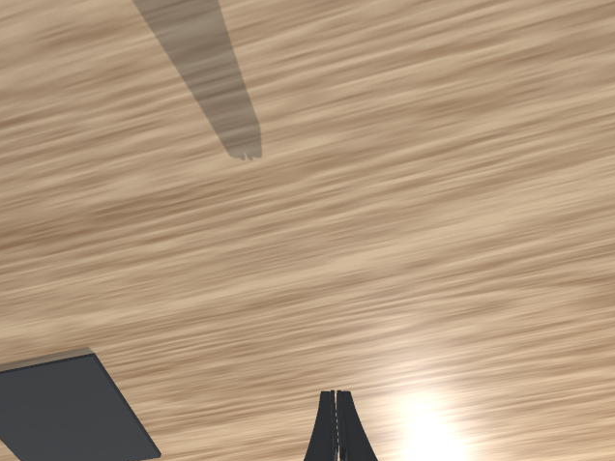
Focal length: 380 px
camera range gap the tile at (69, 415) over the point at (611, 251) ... 40 mm.
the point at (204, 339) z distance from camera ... 169 mm.
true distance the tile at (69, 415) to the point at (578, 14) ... 263 mm.
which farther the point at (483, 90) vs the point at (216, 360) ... The point at (216, 360).
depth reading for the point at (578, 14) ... 112 mm.
